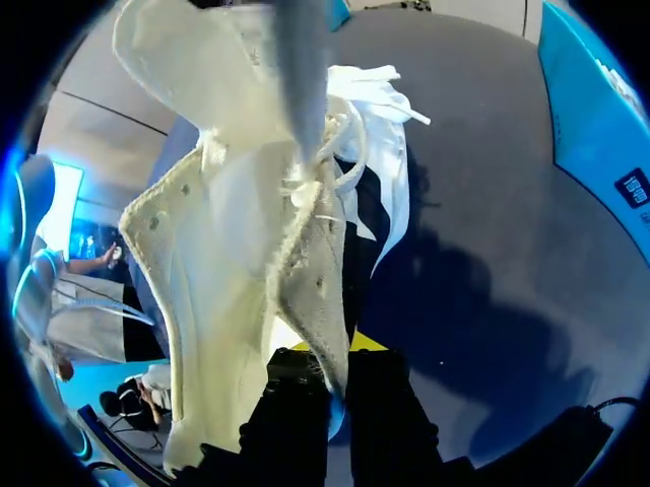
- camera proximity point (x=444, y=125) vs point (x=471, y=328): point (x=471, y=328)
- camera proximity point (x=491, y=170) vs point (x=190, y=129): point (x=491, y=170)
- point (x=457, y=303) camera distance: 16.8 cm
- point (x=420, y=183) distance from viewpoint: 19.1 cm
